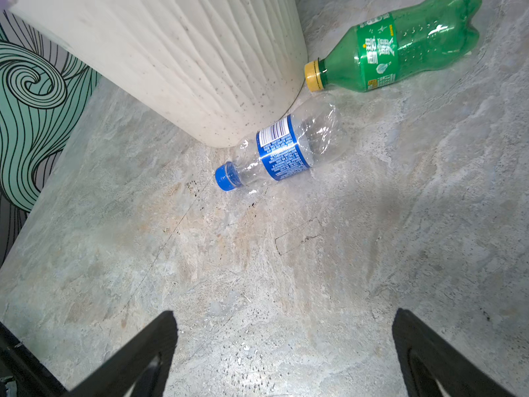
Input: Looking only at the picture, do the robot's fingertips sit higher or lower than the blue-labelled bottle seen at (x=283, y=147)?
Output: lower
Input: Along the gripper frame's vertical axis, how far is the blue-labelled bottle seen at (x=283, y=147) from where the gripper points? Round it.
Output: 0.03 metres up
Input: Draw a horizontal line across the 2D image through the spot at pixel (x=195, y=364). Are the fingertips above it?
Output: yes
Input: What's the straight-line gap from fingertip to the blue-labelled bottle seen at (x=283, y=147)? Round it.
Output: about 0.16 metres
